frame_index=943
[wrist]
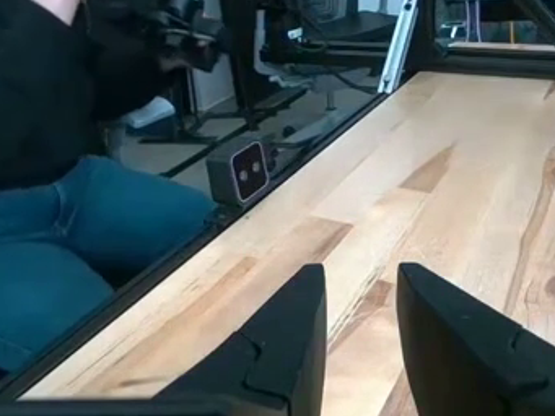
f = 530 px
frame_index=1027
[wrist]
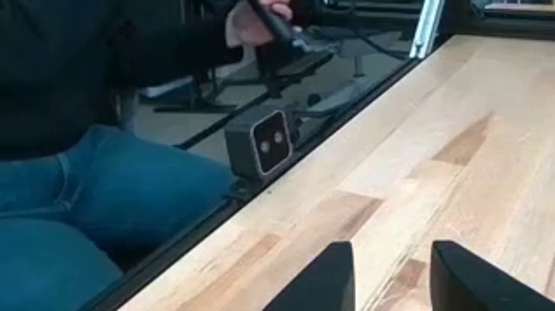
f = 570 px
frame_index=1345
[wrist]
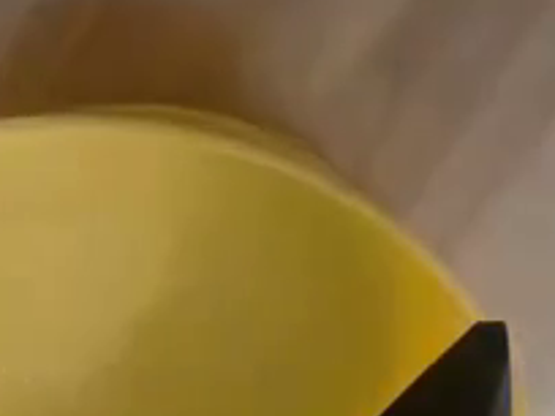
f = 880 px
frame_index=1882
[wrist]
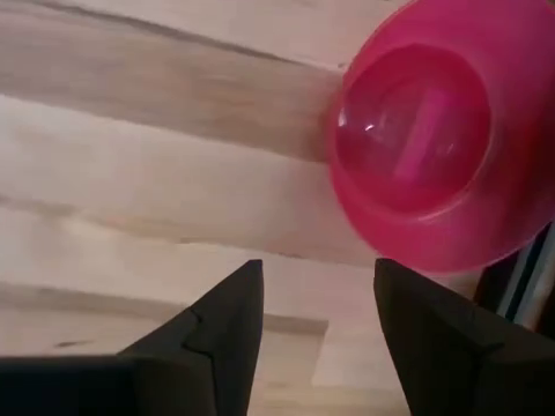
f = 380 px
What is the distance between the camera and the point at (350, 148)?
Looking through the camera, the point at (350, 148) is about 19.5 cm away.
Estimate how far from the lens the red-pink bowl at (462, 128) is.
In this image, the depth of the red-pink bowl at (462, 128) is roughly 19.7 cm.
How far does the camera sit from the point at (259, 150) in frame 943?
The z-distance from the camera to the point at (259, 150) in frame 943 is 46.9 cm.
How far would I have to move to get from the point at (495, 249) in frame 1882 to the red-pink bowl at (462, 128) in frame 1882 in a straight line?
A straight line from the point at (495, 249) in frame 1882 to the red-pink bowl at (462, 128) in frame 1882 would be 6.6 cm long.
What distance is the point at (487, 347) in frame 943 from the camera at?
From the lens, the point at (487, 347) in frame 943 is about 6.8 cm away.
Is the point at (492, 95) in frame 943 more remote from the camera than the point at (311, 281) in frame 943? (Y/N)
Y.
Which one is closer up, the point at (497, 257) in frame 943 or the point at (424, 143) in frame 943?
In the comparison between the point at (497, 257) in frame 943 and the point at (424, 143) in frame 943, the closer to the camera is the point at (497, 257) in frame 943.
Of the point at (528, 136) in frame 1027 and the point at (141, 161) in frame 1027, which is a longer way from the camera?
In terms of distance to the camera, between the point at (528, 136) in frame 1027 and the point at (141, 161) in frame 1027 the larger belongs to the point at (141, 161) in frame 1027.
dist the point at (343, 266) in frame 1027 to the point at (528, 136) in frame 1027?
A string stretched from the point at (343, 266) in frame 1027 to the point at (528, 136) in frame 1027 would measure 44.8 cm.
